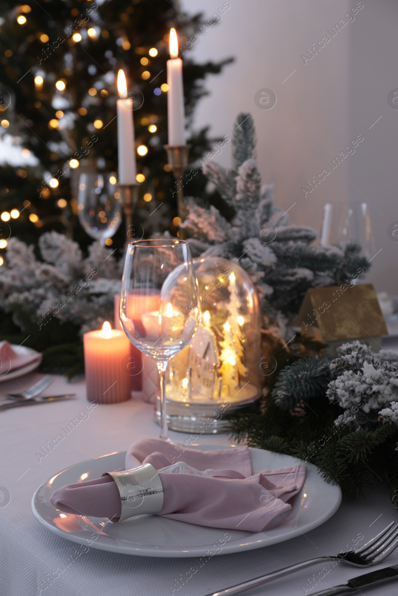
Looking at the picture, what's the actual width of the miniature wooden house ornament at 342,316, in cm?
Approximately 11.4 cm.
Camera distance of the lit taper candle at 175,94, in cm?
Approximately 113.8 cm.
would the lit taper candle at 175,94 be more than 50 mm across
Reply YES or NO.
NO.
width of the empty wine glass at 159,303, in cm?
Approximately 8.1 cm.
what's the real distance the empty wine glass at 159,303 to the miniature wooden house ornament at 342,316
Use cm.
Approximately 33.5 cm.
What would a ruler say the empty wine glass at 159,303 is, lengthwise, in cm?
Approximately 20.5 cm.
